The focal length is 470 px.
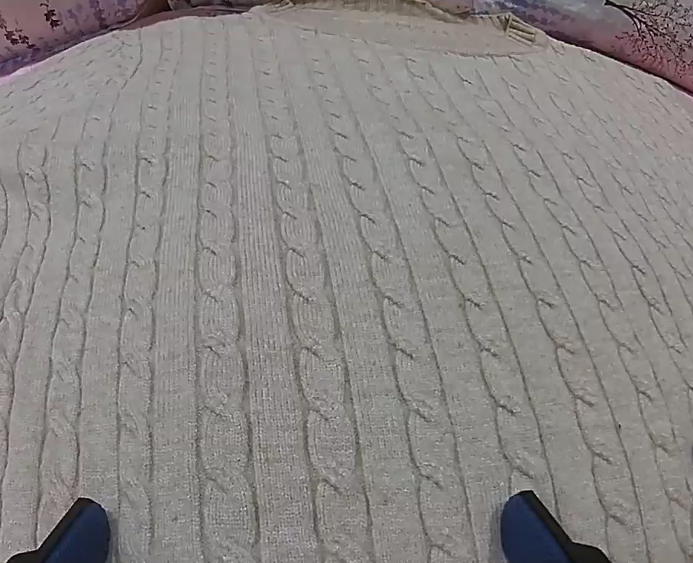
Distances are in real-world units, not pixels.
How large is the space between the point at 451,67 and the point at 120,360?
24.5 cm

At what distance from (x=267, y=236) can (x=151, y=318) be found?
0.046 metres

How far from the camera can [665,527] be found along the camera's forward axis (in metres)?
0.098

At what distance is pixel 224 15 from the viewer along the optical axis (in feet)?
1.000

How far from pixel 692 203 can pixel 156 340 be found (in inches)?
10.43

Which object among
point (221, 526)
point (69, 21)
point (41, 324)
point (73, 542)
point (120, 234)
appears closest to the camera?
point (73, 542)

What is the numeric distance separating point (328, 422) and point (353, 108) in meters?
0.155

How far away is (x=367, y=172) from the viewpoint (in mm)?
182

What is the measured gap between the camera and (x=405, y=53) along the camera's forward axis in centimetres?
26.9

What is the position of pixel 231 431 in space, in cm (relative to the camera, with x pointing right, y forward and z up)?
(-2.9, 11.1, -3.7)

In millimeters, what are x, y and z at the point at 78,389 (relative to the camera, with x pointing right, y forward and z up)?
(-75, 115, -28)

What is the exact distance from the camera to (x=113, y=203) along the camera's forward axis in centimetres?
16.4

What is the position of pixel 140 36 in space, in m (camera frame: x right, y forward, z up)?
(-0.135, 0.277, 0.178)

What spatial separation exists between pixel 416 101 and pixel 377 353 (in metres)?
0.154

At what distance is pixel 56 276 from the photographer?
0.139m

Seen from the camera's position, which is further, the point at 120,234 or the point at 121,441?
the point at 120,234

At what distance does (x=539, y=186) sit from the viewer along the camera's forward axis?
189 millimetres

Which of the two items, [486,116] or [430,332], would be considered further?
[486,116]

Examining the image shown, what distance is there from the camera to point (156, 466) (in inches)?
4.08

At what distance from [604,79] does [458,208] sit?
23.9cm

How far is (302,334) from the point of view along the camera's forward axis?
13.1 centimetres

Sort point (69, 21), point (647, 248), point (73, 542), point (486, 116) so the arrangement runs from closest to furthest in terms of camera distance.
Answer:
1. point (73, 542)
2. point (647, 248)
3. point (486, 116)
4. point (69, 21)
